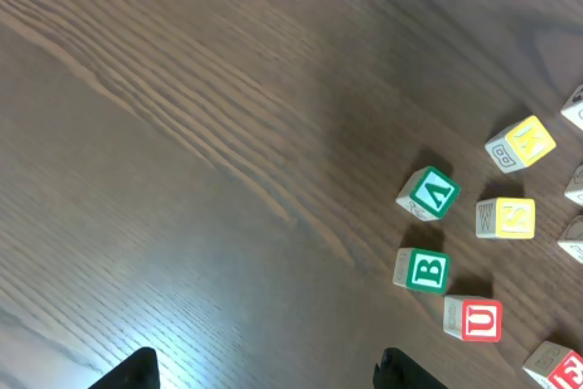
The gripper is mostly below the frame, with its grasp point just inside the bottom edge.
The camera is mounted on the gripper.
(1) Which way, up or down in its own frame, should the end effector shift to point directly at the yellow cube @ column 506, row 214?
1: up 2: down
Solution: 2: down
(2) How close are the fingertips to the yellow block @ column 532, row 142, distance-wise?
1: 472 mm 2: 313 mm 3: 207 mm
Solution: 2: 313 mm
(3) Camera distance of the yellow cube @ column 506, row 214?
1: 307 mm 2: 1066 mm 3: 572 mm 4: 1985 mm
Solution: 1: 307 mm
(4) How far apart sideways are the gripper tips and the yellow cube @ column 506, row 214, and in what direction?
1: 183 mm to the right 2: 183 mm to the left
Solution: 1: 183 mm to the right
